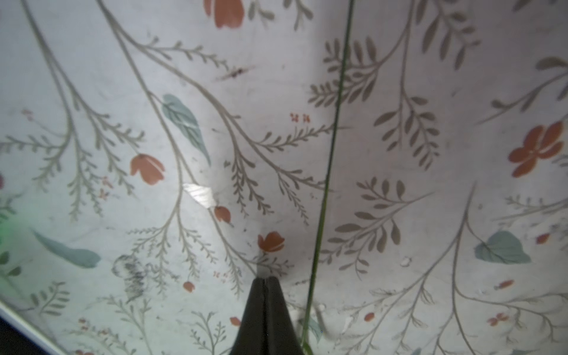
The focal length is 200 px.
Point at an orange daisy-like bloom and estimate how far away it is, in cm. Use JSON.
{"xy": [271, 244], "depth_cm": 9.2}
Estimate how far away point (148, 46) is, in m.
0.061
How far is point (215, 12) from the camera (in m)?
0.058
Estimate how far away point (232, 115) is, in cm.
7.0
